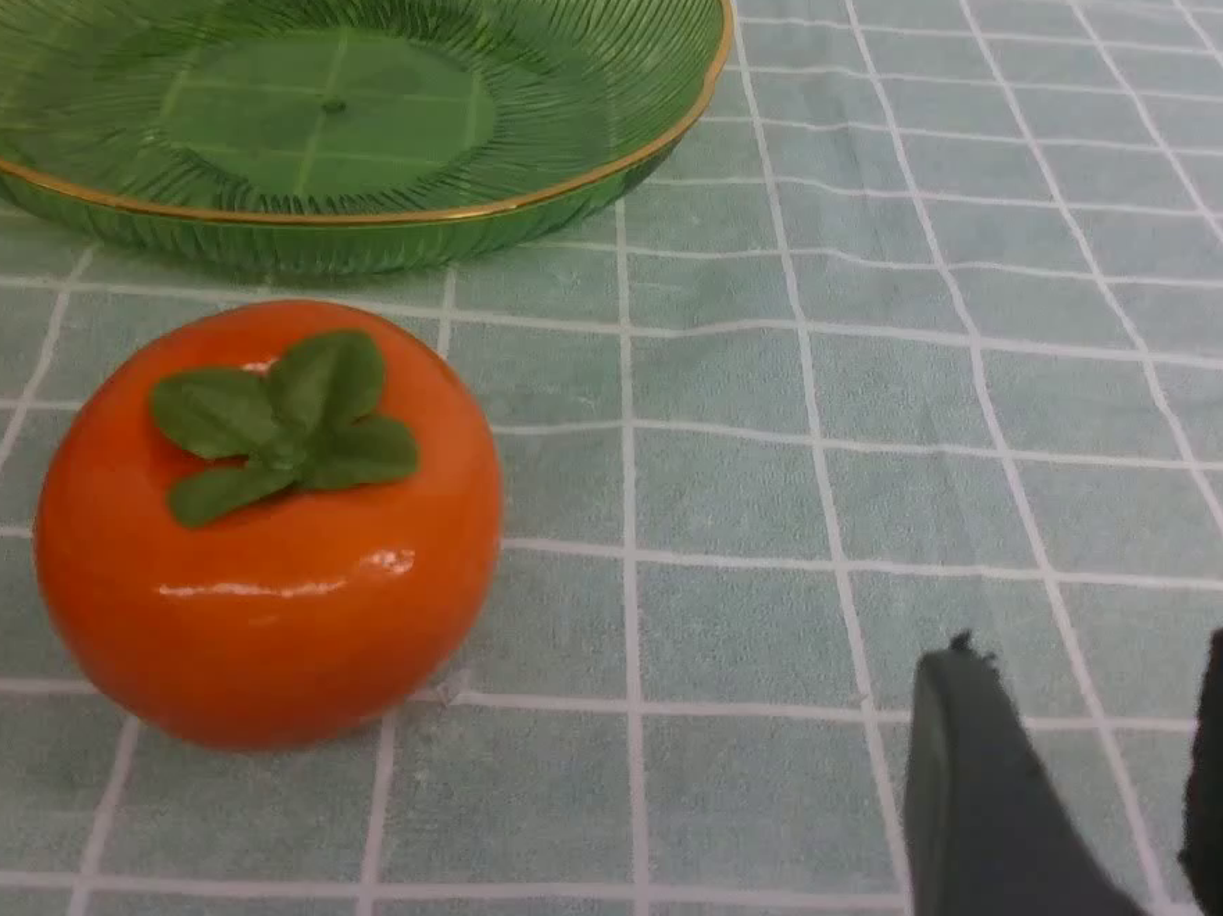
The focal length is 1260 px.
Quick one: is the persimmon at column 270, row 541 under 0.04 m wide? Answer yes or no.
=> No
